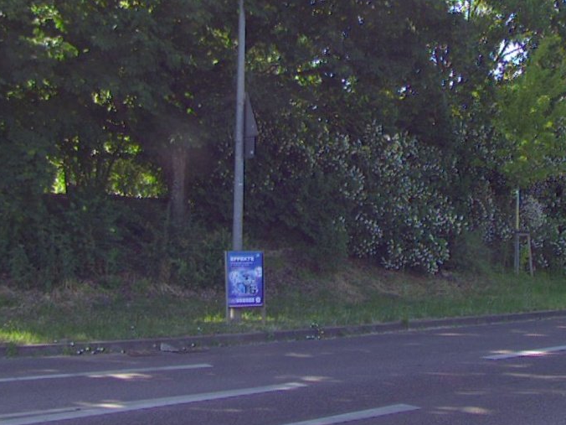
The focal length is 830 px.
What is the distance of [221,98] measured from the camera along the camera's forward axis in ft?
47.8

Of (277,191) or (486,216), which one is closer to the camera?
(277,191)

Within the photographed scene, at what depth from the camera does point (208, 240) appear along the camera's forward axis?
53.9 ft

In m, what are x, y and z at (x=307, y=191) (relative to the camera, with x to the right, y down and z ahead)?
(0.58, -0.47, 19.58)

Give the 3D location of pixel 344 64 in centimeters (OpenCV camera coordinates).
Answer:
(109, -252, 1493)

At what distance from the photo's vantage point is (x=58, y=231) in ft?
48.6

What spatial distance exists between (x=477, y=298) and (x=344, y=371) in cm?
930

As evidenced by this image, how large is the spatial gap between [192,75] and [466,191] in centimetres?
1044

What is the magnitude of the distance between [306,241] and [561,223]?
10.6 metres

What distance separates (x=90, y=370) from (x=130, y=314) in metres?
4.21

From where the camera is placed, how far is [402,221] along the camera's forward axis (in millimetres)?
20211

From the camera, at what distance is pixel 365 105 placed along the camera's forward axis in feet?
75.8

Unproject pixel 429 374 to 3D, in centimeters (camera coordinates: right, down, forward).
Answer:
(165, 176, 942)

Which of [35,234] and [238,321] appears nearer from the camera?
[238,321]

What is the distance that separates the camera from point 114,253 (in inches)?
607

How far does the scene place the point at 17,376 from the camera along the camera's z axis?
8894 mm

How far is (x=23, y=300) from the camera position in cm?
1350

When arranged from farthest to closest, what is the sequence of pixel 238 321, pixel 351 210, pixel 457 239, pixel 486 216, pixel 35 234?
pixel 486 216, pixel 457 239, pixel 351 210, pixel 35 234, pixel 238 321

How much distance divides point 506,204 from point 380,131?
560 centimetres

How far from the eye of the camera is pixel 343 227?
19.0 meters

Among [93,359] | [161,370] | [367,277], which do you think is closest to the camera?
[161,370]

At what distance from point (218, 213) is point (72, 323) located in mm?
7248

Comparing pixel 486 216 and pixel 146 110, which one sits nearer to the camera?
pixel 146 110
